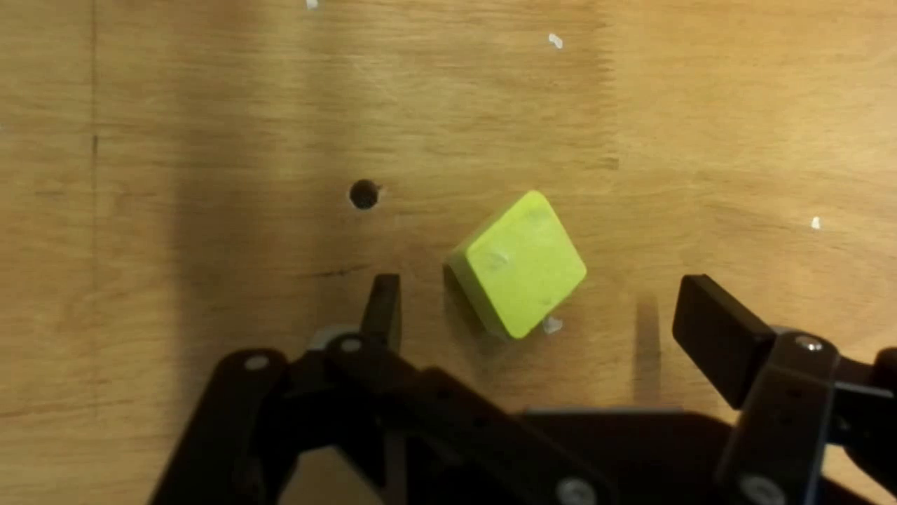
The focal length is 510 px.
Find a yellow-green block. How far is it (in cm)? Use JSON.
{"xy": [515, 264], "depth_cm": 15.2}
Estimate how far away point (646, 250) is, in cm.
18.2
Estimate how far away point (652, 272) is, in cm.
18.2
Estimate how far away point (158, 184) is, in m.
0.16
